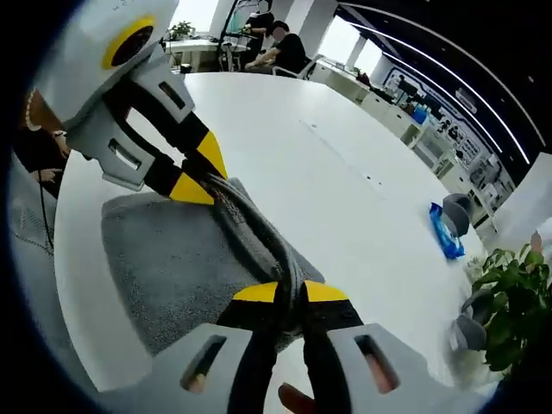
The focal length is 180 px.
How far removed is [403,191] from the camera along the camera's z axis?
404mm

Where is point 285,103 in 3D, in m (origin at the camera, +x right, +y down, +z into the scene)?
(-0.001, -0.293, 0.494)

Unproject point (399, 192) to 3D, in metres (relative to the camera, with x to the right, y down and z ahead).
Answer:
(0.282, -0.022, 0.389)

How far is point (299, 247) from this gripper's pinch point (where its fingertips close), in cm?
8.5

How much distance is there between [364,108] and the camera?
226.1cm

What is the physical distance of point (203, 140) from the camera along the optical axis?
4.98 inches

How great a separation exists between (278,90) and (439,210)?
2.143 ft

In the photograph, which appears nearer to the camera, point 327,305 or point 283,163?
point 327,305

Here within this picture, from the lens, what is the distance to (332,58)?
13.445 feet

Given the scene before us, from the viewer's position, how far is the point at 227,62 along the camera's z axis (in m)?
1.688

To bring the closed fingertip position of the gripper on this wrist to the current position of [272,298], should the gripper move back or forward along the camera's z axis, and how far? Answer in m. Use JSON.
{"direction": "back", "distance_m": 0.043}

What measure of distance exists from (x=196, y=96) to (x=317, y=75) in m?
3.016

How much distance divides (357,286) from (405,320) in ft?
0.363

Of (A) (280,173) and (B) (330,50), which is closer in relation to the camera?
(A) (280,173)

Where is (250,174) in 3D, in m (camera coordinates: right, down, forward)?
(-0.051, -0.040, 0.263)

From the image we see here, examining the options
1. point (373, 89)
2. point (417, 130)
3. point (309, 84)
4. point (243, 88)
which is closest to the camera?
point (243, 88)

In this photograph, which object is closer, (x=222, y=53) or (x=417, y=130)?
(x=222, y=53)

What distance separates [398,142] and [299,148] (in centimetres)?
62.4

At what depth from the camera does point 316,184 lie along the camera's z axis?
0.296 m

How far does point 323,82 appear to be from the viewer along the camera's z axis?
259.2 cm

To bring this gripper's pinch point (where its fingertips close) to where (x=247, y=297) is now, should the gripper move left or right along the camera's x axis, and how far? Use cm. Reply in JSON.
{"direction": "left", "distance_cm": 3.1}

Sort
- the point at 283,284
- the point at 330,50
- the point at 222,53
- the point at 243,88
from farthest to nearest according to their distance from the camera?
the point at 330,50, the point at 222,53, the point at 243,88, the point at 283,284

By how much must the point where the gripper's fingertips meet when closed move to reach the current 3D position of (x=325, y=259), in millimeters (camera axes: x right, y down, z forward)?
(38, 16, 86)

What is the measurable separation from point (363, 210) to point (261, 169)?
184 mm

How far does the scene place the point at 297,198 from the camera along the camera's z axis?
0.262 metres

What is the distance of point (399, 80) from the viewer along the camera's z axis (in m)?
3.954

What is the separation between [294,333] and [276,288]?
0.111 ft
